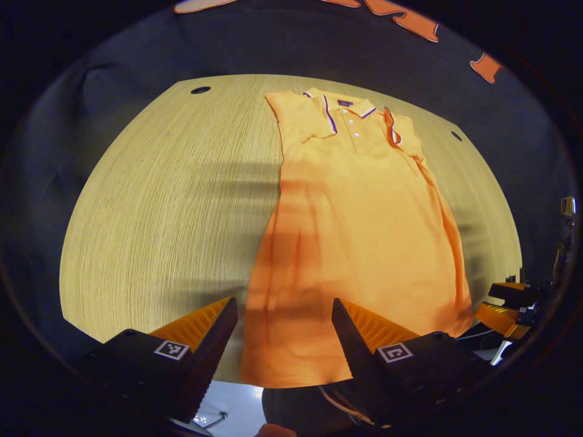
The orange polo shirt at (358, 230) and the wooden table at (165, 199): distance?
25.5cm.
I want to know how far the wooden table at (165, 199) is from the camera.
22.1cm.
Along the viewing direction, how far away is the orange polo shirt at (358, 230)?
22.7cm.
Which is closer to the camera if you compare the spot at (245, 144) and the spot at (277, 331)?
The spot at (277, 331).
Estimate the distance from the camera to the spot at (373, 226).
23.2cm.
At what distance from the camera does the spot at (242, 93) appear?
37.1cm.
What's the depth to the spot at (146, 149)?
26.0cm.
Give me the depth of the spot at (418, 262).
21.4cm.
